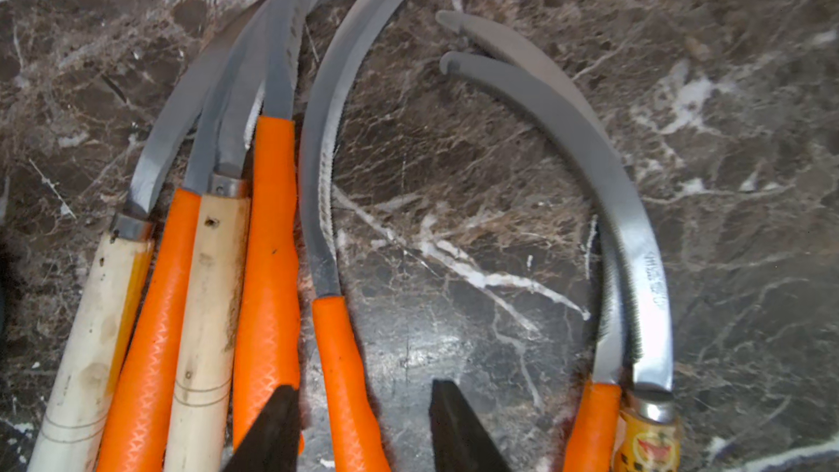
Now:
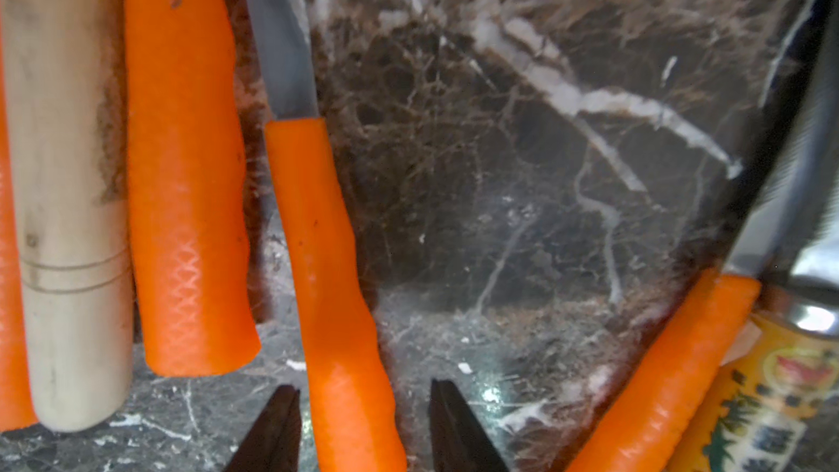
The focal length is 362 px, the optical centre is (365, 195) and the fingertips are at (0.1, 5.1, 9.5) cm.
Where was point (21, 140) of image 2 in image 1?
[193, 321]
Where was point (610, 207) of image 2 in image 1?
[517, 340]
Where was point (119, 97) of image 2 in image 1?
[239, 294]
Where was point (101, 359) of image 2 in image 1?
[209, 453]
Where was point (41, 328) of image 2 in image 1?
[182, 429]
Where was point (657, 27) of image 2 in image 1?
[516, 241]
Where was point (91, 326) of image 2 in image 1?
[208, 429]
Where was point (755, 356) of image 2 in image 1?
[628, 442]
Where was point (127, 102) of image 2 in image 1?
[243, 296]
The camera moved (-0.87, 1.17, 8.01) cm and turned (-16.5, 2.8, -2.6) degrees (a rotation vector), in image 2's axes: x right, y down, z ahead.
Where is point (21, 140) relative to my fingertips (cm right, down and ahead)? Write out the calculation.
Same point in image 1: (193, 321)
Lens distortion: small
With the camera's turn undone = (193, 321) rotated by (16.5, -2.8, 2.6) degrees = (177, 206)
Shift in x = 177 - 21 = 156 px
Pixels from centre = 177 - 365 = -188 px
Depth = (focal length · move right - pixels from centre · move ahead) / shift = (362 · (-0.87) - (-188) · 8.01) / 156 = (-314.94 - (-1505.88)) / 156 = 1190.94 / 156 = 7.6 cm
Right of the camera = (x - centre x) · depth / focal length = (21 - 365) · 7.6 / 362 = -7.2 cm
Down from the camera = (y - centre y) · depth / focal length = (140 - 195) · 7.6 / 362 = -1.2 cm
Offset = (right, down, depth) - fingertips = (-7.2, -1.2, 7.6) - (0.1, 5.1, 9.5) = (-7.3, -6.3, -1.9) cm
Would closing now pinch that exact spot? no
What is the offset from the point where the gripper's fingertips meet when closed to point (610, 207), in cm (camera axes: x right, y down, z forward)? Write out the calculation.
Same point in image 1: (517, 340)
Lens distortion: small
With the camera's turn undone = (517, 340) rotated by (16.5, -2.8, 2.6) degrees = (483, 233)
Shift in x = 483 - 610 = -127 px
Pixels from centre = 483 - 365 = 118 px
Depth = (focal length · move right - pixels from centre · move ahead) / shift = (362 · (-0.87) - 118 · 8.01) / (-127) = (-314.94 - 945.18) / (-127) = -1260.12 / (-127) = 9.9 cm
Right of the camera = (x - centre x) · depth / focal length = (610 - 365) · 9.9 / 362 = 6.7 cm
Down from the camera = (y - centre y) · depth / focal length = (207 - 195) · 9.9 / 362 = 0.3 cm
Offset = (right, down, depth) - fingertips = (6.7, 0.3, 9.9) - (0.1, 5.1, 9.5) = (6.6, -4.8, 0.4) cm
Would closing now pinch that exact spot? no
